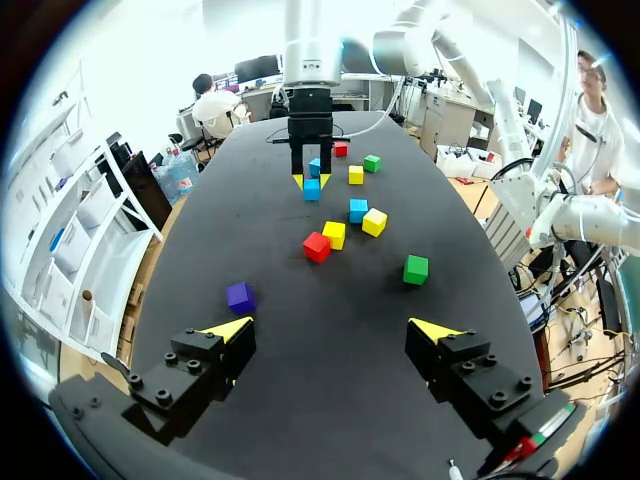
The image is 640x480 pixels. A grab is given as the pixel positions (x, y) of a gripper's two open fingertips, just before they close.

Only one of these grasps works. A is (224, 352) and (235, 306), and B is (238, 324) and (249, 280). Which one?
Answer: B

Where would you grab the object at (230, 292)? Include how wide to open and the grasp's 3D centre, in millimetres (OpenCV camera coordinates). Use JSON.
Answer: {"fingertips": [[227, 306], [260, 296]], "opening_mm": 54, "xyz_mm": [-122, 81, 273]}

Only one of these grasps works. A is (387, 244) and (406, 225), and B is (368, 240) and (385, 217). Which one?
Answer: B

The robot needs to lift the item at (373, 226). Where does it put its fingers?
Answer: [[356, 225], [390, 233]]

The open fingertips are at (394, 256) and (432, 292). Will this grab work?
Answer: Yes

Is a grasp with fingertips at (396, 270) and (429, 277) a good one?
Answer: Yes

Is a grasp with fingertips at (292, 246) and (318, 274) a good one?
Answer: No

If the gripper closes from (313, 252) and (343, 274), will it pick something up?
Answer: No

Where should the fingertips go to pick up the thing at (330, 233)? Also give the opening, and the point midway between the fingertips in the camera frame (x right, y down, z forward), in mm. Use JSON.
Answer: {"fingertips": [[304, 259], [346, 231]], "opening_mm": 86, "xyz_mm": [-5, 0, 332]}

